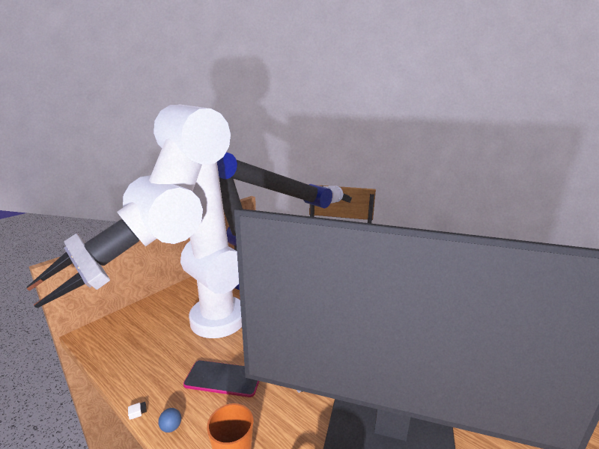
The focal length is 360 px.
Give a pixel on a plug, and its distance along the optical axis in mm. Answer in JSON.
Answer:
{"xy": [136, 410], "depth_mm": 676}

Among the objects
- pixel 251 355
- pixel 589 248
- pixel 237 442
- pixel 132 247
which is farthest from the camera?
pixel 132 247

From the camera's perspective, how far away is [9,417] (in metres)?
1.700

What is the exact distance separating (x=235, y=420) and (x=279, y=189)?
2.050 feet

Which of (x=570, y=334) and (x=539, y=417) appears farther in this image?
(x=539, y=417)

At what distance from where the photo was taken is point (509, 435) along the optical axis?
1.816ft

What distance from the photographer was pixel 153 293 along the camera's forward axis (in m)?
1.057

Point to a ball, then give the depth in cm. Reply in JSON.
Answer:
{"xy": [169, 420], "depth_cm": 63.6}

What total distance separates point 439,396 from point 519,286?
0.224m

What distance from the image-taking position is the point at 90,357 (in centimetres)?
82.1

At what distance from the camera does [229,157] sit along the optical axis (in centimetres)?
89.6

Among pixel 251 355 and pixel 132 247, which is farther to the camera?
pixel 132 247

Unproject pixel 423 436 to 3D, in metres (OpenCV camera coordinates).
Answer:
(0.221, 0.378, 0.638)

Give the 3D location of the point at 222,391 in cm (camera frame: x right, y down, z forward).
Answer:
(-15.8, 33.9, 72.8)

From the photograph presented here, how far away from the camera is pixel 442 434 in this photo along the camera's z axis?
0.642 m

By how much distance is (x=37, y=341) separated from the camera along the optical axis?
2.179 meters

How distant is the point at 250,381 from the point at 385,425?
28.3cm

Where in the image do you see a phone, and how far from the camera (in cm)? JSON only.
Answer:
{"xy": [220, 379], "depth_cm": 75.5}

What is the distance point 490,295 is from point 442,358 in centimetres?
12.6

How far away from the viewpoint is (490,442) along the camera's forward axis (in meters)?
0.639
